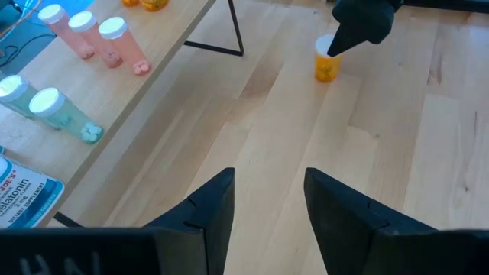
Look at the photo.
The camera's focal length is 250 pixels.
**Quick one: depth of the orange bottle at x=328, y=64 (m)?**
0.387 metres from the camera.

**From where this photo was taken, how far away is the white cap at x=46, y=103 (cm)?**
Roughly 20.6 centimetres.

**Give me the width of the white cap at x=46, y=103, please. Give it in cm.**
2.6 centimetres or so.

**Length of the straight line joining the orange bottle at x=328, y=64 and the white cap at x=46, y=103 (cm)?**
Estimated: 35.9 centimetres.

